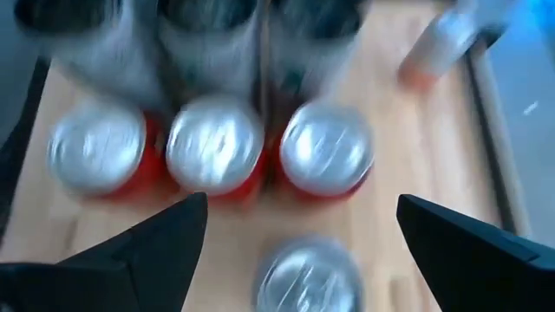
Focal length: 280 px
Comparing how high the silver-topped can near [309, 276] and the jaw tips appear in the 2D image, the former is lower.
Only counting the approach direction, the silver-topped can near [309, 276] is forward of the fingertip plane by 0.019 m.
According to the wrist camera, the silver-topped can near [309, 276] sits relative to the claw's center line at 0.055 m down.
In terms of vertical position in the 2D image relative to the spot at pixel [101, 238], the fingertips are further up.
